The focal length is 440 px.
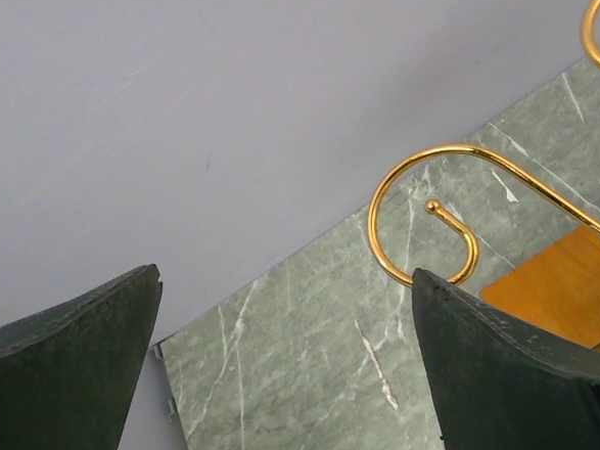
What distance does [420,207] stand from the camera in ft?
1.708

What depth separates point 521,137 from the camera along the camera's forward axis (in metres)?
0.489

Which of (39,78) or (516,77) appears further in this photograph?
(516,77)

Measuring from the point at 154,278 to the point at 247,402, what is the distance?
1.482ft

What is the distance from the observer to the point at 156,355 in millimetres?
651

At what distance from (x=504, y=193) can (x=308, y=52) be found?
27.4 cm

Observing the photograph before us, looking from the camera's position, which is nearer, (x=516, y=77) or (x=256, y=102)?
(x=256, y=102)

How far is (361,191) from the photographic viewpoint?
0.536 meters

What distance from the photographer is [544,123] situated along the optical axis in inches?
18.98

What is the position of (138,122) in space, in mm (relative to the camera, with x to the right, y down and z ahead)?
(-124, -79, 338)

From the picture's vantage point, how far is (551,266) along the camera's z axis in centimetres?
42.2

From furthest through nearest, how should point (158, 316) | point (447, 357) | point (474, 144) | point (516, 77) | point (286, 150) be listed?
point (158, 316)
point (474, 144)
point (516, 77)
point (286, 150)
point (447, 357)

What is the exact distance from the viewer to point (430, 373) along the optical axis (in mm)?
129

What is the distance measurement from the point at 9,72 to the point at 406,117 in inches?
13.64

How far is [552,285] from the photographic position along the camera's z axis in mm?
416

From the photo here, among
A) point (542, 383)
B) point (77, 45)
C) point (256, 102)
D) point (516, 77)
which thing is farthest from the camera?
point (516, 77)

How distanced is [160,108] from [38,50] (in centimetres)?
8.9

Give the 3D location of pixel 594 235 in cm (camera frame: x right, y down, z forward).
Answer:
(27.8, 1.0, 41.2)

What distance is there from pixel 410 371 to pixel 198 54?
374mm

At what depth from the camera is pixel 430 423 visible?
0.449m

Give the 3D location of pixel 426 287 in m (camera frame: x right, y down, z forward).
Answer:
(0.038, 0.019, 0.131)

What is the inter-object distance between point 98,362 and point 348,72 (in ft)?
1.088

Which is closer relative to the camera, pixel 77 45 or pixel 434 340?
pixel 434 340
